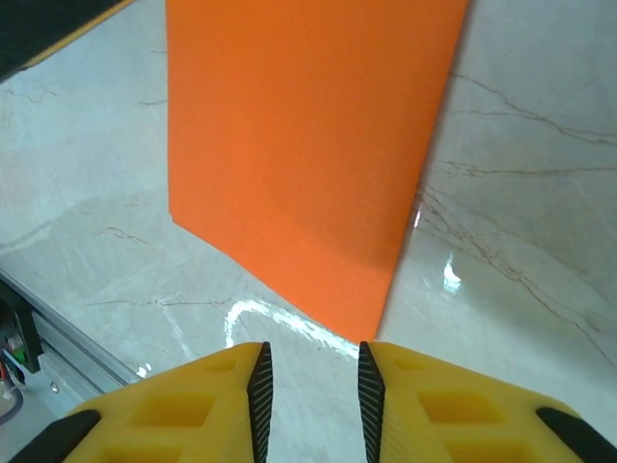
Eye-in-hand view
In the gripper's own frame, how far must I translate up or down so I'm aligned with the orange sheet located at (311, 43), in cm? 6.0 up
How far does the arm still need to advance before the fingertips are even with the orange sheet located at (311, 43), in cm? 4.8
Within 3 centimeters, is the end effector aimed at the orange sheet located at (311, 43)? No
